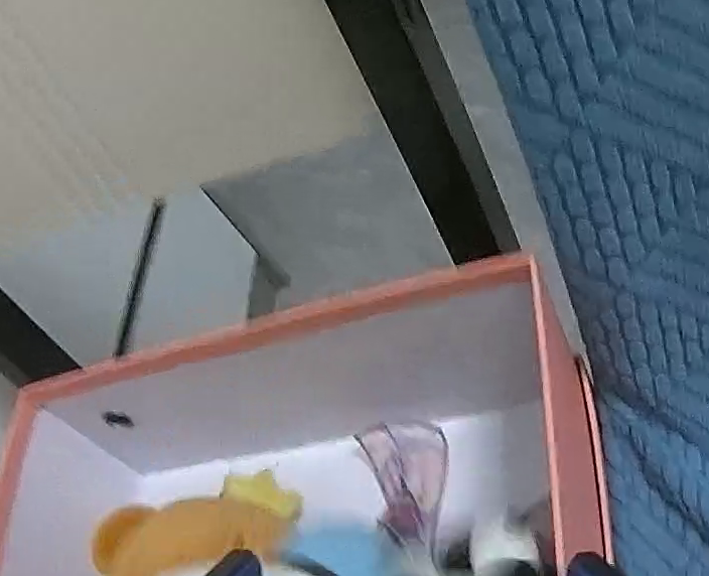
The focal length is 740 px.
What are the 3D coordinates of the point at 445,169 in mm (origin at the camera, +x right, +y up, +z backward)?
(34, 46, -285)

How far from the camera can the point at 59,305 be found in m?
0.609

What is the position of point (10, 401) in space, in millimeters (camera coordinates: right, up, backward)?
(-271, -82, -540)

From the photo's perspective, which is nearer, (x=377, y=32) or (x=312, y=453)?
(x=377, y=32)

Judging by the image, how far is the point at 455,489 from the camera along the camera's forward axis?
1.192 feet

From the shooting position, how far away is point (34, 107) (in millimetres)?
298

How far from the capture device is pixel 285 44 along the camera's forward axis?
0.262 meters

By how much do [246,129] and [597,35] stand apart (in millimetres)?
142

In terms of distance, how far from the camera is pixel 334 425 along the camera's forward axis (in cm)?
40.0

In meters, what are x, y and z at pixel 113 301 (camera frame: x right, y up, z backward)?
(-0.230, -0.009, -0.690)

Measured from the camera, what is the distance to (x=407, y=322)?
327 millimetres

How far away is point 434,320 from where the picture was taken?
325 millimetres

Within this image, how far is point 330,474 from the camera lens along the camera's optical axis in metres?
0.400

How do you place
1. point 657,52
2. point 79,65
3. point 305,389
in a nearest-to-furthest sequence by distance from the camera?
point 657,52 < point 79,65 < point 305,389

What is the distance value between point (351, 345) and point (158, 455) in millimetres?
167

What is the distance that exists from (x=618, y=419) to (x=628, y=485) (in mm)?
33

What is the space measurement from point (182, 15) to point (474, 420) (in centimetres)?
24.2

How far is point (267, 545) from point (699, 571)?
0.185m

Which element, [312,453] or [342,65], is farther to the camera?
[312,453]

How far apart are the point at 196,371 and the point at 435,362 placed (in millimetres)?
118

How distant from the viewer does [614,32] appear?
0.219 meters

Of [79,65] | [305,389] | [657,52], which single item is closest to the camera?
[657,52]
